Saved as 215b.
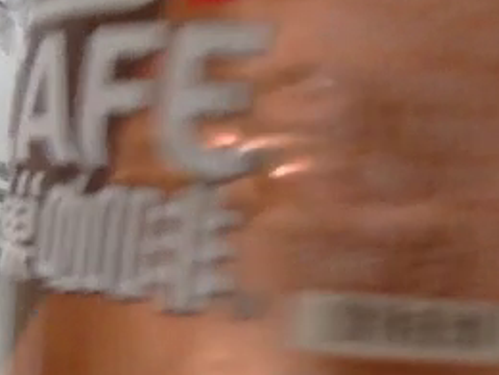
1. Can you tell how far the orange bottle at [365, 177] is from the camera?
~6.1 centimetres
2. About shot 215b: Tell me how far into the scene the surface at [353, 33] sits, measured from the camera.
~6.3 centimetres
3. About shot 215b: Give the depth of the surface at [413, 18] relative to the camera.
~6.3 centimetres
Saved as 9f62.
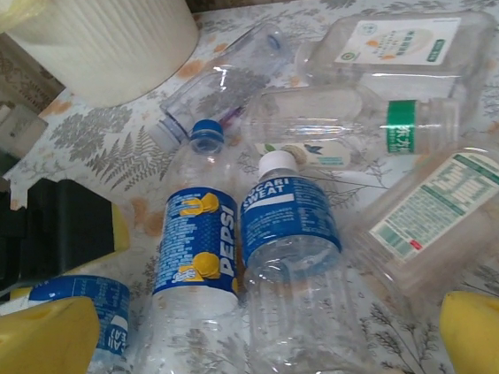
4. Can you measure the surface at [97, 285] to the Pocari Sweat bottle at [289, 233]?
~13.4 centimetres
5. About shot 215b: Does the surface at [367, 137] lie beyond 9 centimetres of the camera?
no
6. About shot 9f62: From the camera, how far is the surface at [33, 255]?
~19.7 centimetres
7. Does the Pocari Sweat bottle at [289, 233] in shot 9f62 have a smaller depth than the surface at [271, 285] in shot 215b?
no
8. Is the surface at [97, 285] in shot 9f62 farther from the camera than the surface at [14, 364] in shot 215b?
yes
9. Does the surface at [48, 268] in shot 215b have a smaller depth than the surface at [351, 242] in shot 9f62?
yes
